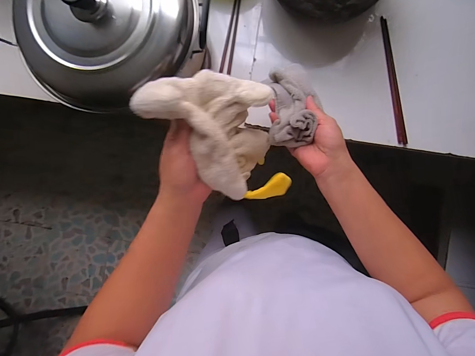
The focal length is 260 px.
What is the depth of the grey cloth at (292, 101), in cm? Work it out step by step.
Endpoints: (292, 64), (292, 148)
Physical span ≈ 11.9 cm
Apparent span = 148 − 64 = 84 px
Distance = focal length × physical span / apparent span = 260 × 11.9 / 84 = 36.8 cm
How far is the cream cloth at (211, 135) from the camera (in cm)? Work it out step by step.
Endpoints: (130, 99), (272, 99)
Physical span ≈ 16.8 cm
Apparent span = 272 − 130 = 142 px
Distance = focal length × physical span / apparent span = 260 × 16.8 / 142 = 30.8 cm
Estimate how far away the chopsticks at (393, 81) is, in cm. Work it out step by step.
Endpoints: (384, 17), (403, 146)
Physical span ≈ 25.0 cm
Apparent span = √((403 − 384)² + (146 − 17)²) = 130 px
Distance = focal length × physical span / apparent span = 260 × 25.0 / 130 = 50.0 cm
